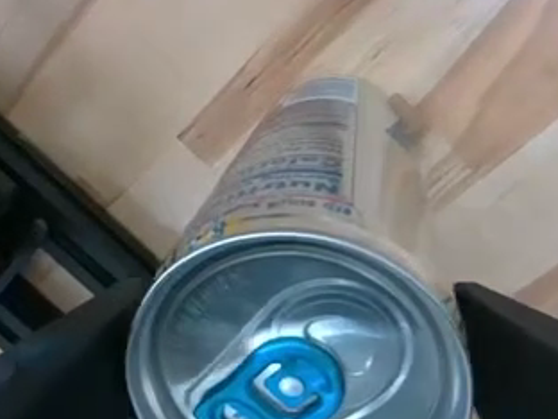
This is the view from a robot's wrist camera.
(1) How much depth separates the point at x=521, y=396 from the point at x=185, y=49? No need to be exact. Tell me briefly.
Solution: The difference in camera distance, the point at x=185, y=49 minus the point at x=521, y=396, is 12 cm.
(2) How much depth separates the point at x=102, y=412 from the point at x=501, y=47? No need to be exact. Tell me briefly.
Solution: The difference in camera distance, the point at x=501, y=47 minus the point at x=102, y=412, is 11 cm.
(3) depth of the point at x=167, y=88
No need to be exact. Tell me briefly.
Solution: The point at x=167, y=88 sits 21 cm from the camera.
(4) distance from camera to the point at x=435, y=8? No need to be exact. Tell me briefly.
Solution: The z-distance from the camera to the point at x=435, y=8 is 19 cm.
(5) So how far away from us is the point at x=113, y=18 in this picture? No need to be exact. Tell me briefly.
Solution: The point at x=113, y=18 has a depth from the camera of 20 cm.
